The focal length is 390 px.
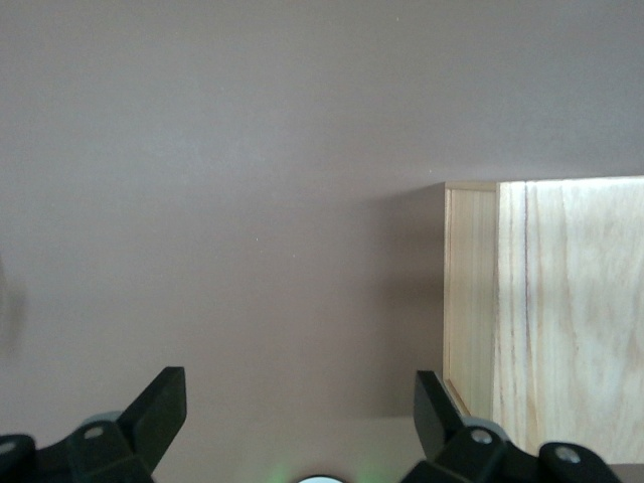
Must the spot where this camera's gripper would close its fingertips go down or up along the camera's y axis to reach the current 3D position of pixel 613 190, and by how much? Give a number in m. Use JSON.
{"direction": "up", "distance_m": 0.122}

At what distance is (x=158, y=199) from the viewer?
0.64 m

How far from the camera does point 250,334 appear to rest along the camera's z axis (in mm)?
673

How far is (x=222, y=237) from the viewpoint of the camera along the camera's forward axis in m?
0.65

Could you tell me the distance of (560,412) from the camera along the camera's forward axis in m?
0.46

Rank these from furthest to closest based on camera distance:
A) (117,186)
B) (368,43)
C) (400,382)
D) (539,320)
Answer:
(400,382) > (117,186) > (368,43) > (539,320)

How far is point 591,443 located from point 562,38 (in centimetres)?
57.3

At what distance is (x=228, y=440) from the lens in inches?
27.70

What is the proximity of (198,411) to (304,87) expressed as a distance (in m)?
0.59

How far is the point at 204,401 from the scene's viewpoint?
27.30 inches

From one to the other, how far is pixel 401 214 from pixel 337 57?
0.873 feet

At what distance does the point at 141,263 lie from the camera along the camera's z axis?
2.157 ft

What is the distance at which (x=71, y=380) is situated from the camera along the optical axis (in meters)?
0.69

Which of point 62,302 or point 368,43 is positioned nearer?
point 368,43

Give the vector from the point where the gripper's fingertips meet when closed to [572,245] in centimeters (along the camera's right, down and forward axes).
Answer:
(28.1, -6.3, 26.0)

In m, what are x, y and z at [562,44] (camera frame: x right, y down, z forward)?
(0.367, -0.310, 0.596)

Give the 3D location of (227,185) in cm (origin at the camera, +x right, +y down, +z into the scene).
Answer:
(-15.8, -9.8, 63.6)

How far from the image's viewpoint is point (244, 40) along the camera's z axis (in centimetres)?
60.3

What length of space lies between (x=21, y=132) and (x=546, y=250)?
30.99 inches

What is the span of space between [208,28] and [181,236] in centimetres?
33.2

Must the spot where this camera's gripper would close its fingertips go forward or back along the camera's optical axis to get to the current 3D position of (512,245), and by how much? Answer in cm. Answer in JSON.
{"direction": "forward", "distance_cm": 26.1}

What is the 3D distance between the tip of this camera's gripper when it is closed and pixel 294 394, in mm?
563

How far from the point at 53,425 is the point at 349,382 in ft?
1.79

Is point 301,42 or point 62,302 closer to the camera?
point 301,42

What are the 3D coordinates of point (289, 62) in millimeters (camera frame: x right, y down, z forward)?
(-56, -286, 606)

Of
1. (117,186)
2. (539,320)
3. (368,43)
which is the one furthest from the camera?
(117,186)

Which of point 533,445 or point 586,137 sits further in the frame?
point 586,137
